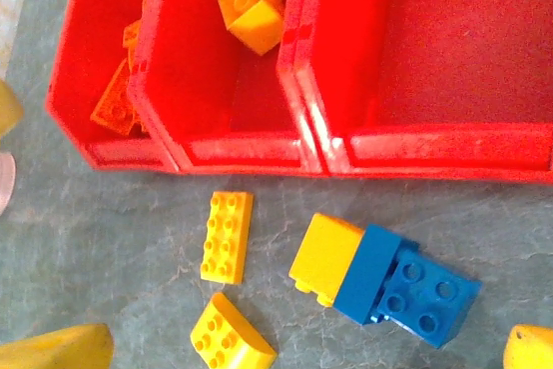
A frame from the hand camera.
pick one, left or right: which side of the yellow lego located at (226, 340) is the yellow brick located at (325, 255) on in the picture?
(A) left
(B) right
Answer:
B
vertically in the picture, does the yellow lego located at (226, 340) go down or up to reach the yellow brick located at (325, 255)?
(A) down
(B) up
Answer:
B
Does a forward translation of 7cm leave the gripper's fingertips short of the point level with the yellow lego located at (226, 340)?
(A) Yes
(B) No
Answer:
A
